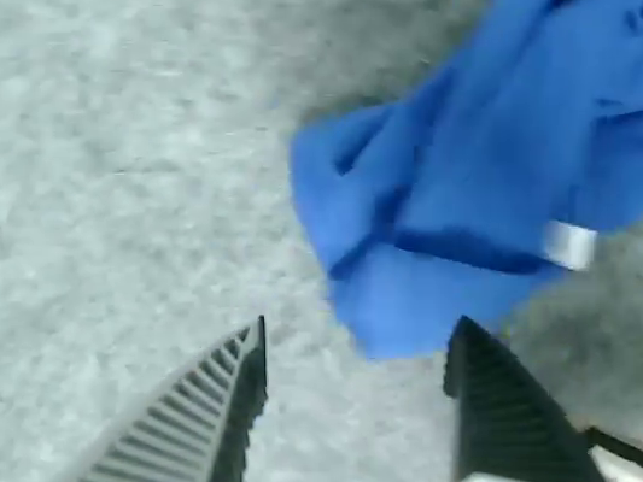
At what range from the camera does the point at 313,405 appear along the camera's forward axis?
0.780 ft

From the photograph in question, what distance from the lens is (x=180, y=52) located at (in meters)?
0.21

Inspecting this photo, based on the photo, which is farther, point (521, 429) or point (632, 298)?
point (632, 298)

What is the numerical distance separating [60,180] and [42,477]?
14.6cm

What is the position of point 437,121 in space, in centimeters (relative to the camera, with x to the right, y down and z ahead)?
(4.3, -4.5, 20.6)

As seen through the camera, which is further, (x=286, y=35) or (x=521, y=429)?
(x=286, y=35)

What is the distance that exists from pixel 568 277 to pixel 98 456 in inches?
7.50

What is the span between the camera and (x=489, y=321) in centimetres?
22.1

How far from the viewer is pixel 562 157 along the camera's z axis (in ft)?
0.67

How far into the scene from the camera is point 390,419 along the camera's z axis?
0.23 meters

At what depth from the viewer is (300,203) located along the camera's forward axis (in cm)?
21.8

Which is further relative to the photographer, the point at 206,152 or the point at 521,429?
the point at 206,152

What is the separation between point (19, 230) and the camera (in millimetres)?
234

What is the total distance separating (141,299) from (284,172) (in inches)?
3.31

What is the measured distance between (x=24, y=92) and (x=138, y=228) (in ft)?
0.23

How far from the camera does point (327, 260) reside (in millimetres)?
221

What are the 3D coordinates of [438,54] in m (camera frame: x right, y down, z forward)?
(0.044, -0.070, 0.208)

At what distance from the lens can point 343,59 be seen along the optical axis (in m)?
0.21

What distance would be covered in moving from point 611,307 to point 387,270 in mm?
90

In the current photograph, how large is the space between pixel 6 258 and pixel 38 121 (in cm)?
6.3

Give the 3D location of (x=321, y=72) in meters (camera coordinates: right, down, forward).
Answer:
(0.000, -0.065, 0.212)
